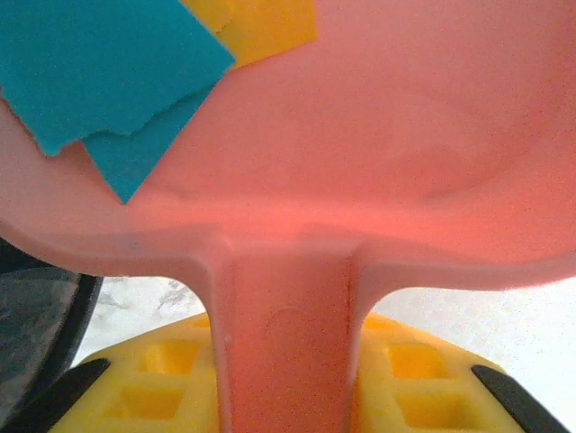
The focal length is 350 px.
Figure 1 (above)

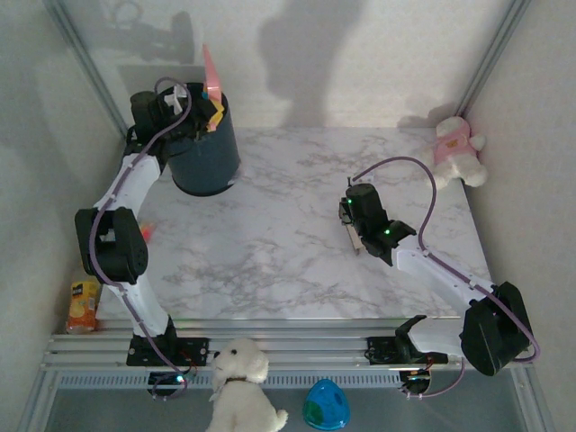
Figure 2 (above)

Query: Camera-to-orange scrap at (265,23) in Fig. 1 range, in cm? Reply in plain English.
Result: It's roughly 7.6 cm from the lens.
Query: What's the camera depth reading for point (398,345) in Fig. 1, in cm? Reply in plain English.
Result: It's about 7.4 cm away.
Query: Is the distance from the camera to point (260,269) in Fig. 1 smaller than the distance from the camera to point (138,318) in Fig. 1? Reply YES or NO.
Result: YES.
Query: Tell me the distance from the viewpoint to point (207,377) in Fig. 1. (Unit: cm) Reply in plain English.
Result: About 7.0 cm.
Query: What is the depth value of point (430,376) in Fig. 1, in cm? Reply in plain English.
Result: Around 7.5 cm.
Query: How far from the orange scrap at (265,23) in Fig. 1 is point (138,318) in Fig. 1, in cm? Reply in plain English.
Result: Straight line: 48.1 cm.
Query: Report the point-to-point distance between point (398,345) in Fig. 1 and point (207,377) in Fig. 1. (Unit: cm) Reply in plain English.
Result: Estimated: 4.0 cm.
